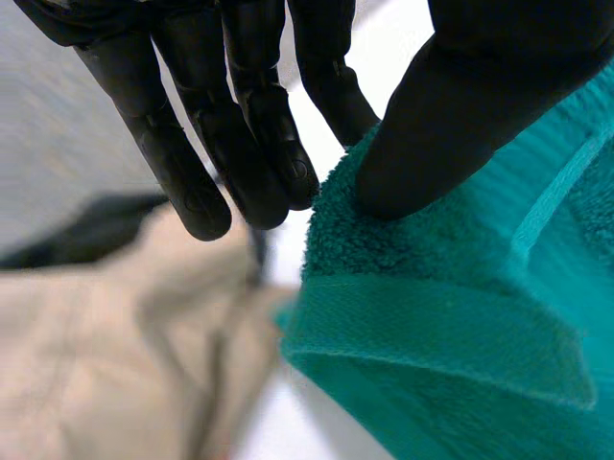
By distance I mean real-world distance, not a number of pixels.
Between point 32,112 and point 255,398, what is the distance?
0.52m

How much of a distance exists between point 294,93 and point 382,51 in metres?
0.17

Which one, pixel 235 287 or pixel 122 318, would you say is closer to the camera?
pixel 122 318

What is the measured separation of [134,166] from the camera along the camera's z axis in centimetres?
59.5

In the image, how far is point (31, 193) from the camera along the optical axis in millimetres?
538

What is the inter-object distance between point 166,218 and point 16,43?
390 mm

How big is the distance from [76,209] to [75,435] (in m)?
0.49

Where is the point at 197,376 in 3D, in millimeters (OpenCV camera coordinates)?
(-62, 80, 209)

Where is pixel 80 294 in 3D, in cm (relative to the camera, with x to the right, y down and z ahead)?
(-12.4, 3.4, 20.4)

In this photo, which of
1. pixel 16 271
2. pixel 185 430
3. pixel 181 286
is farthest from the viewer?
pixel 16 271

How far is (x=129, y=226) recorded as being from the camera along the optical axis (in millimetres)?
318

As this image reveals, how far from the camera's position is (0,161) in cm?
51.1

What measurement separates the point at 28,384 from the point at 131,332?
5.7cm

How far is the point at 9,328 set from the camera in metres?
0.20

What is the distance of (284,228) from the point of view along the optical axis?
0.37 metres

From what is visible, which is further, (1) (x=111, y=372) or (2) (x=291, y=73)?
(2) (x=291, y=73)

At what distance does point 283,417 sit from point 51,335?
0.450ft

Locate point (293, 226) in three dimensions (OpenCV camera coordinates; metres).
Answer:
(-0.014, -0.006, 0.363)

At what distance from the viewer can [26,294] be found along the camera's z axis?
205 millimetres

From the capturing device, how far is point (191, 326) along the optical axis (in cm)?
22.6

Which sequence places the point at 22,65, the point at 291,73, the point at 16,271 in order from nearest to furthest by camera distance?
1. the point at 16,271
2. the point at 22,65
3. the point at 291,73

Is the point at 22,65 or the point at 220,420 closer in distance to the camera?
the point at 220,420

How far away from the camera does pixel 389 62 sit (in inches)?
19.86
